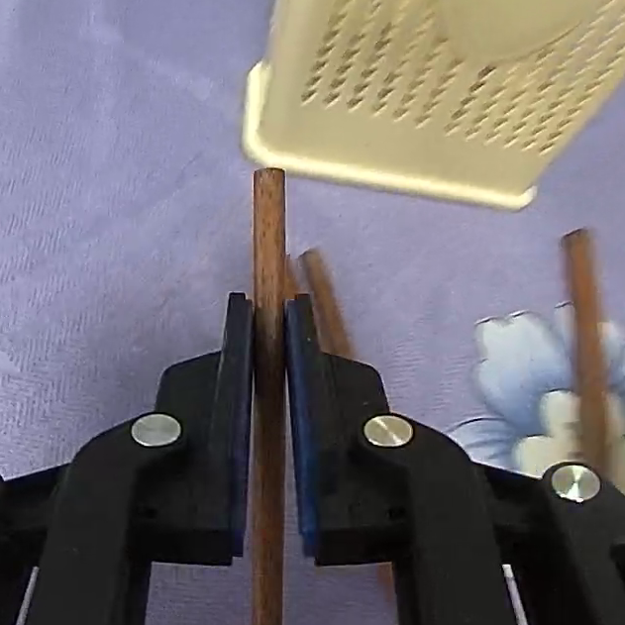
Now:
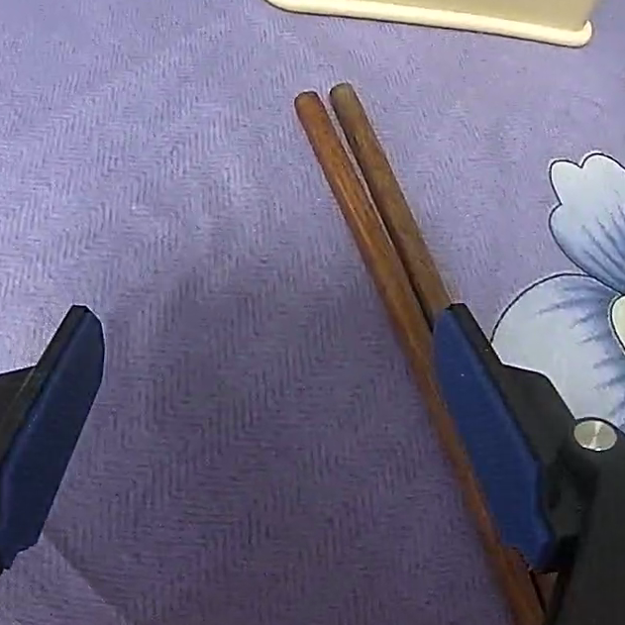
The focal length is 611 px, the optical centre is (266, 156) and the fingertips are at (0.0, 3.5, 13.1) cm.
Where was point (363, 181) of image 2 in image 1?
[321, 339]
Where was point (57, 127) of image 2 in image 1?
[67, 266]
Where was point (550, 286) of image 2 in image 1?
[467, 429]
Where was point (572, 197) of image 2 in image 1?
[495, 352]
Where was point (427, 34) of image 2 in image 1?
[388, 198]
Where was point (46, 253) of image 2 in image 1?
[60, 382]
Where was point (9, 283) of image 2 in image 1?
[29, 406]
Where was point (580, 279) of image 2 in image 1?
[493, 423]
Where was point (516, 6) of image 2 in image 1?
[469, 176]
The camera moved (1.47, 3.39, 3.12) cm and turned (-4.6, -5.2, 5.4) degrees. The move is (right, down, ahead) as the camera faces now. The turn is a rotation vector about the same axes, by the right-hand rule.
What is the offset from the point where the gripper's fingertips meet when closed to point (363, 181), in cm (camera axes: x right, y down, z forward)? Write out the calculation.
Same point in image 1: (321, 339)
Lens distortion: small
Without the rotation = (321, 339) rotated by (4.6, 5.2, -5.4) degrees = (390, 280)
Parallax in y = 280 − 181 = 99 px
Pixels from centre = 280 − 156 = 124 px
Depth = (focal length × move down − pixels from centre × move ahead) ÷ parallax = (611 × 3.39 − 124 × 3.12) ÷ 99 = (2071.29 − 386.88) ÷ 99 = 1684.41 ÷ 99 = 17.0 cm
Right of the camera = (x − centre x) × depth ÷ focal length = (363 − 266) × 17.0 ÷ 611 = 2.7 cm
Down from the camera = (y − centre y) × depth ÷ focal length = (181 − 156) × 17.0 ÷ 611 = 0.7 cm
Offset = (right, down, depth) − fingertips = (2.7, 0.7, 17.0) − (0.0, 3.5, 13.1) = (2.7, -2.8, 3.9) cm
Would closing now pinch that exact spot? no
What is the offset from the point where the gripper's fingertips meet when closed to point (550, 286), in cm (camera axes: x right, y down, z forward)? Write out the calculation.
Same point in image 1: (467, 429)
Lens distortion: too large to triangulate
Depth by eye ≈ 14.9 cm
Right of the camera ≈ 7.6 cm
Down from the camera ≈ 3.5 cm
Offset = (right, down, depth) − fingertips = (7.6, 3.5, 14.9) − (0.0, 3.5, 13.1) = (7.6, 0.0, 1.8) cm
Would closing now pinch that exact spot? no
